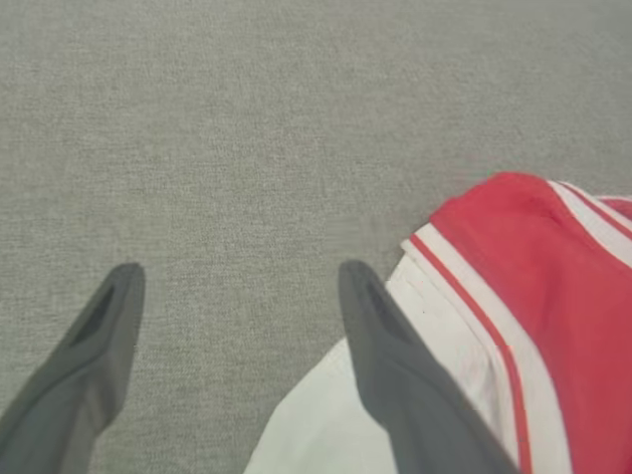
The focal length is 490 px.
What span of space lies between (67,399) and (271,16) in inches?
12.10

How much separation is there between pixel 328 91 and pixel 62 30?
0.16 m

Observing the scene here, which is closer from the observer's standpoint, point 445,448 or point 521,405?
point 445,448

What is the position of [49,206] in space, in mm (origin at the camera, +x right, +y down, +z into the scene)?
(-121, -14, 209)

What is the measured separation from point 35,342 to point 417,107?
0.23 meters

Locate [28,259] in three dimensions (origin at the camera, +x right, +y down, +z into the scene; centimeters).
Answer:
(-12.2, 0.9, 19.4)

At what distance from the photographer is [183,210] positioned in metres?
0.22

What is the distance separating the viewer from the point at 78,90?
0.25 metres

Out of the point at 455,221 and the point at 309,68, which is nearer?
the point at 455,221

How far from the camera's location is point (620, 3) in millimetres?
448

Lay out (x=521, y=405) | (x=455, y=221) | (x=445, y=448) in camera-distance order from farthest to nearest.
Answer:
(x=455, y=221)
(x=521, y=405)
(x=445, y=448)

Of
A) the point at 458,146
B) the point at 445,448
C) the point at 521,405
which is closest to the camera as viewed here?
the point at 445,448

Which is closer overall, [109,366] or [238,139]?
[109,366]

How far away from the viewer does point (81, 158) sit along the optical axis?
22.7 centimetres

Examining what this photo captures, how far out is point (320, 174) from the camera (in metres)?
0.25

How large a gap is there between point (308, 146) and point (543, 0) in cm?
28.4

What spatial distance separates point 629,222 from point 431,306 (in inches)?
4.23

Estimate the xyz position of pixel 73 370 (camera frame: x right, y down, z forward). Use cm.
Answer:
(-3.9, 2.1, 7.4)

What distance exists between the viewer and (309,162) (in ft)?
0.83

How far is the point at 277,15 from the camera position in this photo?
326mm

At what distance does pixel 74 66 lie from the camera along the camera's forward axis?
0.26 m

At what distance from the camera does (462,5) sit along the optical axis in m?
0.38

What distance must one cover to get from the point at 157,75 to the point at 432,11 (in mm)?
212
